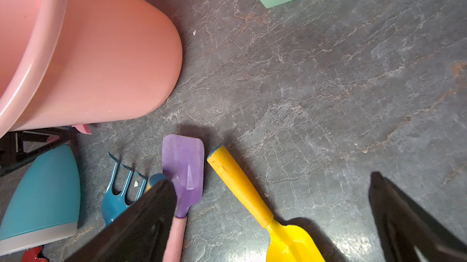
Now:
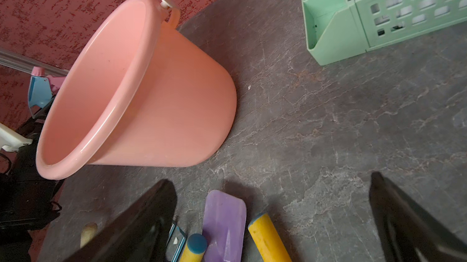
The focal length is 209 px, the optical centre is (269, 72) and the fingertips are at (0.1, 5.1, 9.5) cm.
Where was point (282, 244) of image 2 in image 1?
[238, 166]
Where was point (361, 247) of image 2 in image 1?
[301, 156]
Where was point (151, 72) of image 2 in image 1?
[70, 22]
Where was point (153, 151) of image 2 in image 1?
[93, 108]
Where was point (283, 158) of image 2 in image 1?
[235, 98]
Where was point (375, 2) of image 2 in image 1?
out of view
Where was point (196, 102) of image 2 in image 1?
[135, 52]
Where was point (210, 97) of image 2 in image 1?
[150, 46]
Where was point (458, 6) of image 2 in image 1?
out of view
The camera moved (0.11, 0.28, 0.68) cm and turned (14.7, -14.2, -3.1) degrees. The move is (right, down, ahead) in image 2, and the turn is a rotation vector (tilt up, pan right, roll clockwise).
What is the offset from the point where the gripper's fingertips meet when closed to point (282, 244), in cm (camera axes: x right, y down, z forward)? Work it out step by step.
Match in image 1: (238, 166)
Lens distortion: small
Corrected for the turn = (238, 166) rotated by (-14.7, 14.2, 3.1) degrees = (282, 239)
Parallax in y = 239 − 244 = -5 px, too small to triangulate
Depth by eye ≈ 22.0 cm
Right of the camera ≈ 1.4 cm
Down from the camera ≈ 17.0 cm
From the fingertips = (right, down, depth) − fingertips = (1.4, 17.0, 22.0) − (0.1, 5.1, 9.5) = (1.3, 11.9, 12.5) cm
Between the fingers? no
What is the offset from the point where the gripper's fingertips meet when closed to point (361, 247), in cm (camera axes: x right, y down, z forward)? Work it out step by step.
Match in image 1: (301, 156)
Lens distortion: small
Corrected for the turn = (301, 156) rotated by (-14.7, 14.2, 3.1) degrees = (360, 241)
Parallax in y = 241 − 247 = -6 px, too small to triangulate
Depth by eye ≈ 19.7 cm
Right of the camera ≈ 8.7 cm
Down from the camera ≈ 15.4 cm
From the fingertips = (right, down, depth) − fingertips = (8.7, 15.4, 19.7) − (0.1, 5.1, 9.5) = (8.6, 10.3, 10.2) cm
Between the fingers? no
